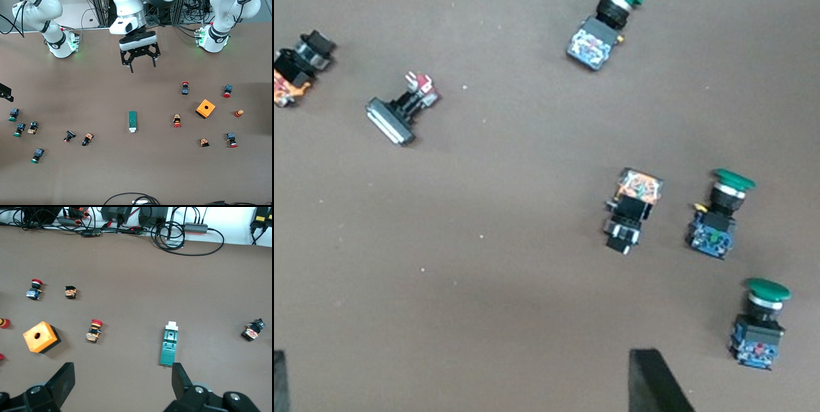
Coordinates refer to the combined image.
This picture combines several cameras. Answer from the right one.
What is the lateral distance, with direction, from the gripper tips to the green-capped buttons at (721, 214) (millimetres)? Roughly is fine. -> right: 221
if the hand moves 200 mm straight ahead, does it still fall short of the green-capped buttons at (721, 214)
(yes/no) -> yes
